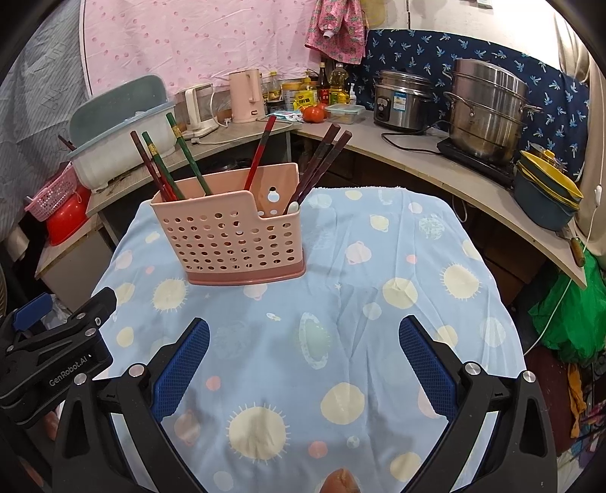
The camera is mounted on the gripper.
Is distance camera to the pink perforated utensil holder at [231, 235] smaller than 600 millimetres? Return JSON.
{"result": true}
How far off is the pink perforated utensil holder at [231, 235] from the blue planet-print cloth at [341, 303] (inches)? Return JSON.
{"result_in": 6.4}
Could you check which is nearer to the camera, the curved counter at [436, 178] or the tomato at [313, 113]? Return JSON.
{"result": "curved counter"}
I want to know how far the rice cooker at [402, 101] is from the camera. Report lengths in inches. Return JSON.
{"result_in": 28.0}
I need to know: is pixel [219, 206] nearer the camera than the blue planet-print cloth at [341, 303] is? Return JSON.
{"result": true}
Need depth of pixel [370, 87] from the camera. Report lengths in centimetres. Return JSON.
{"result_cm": 105.5}
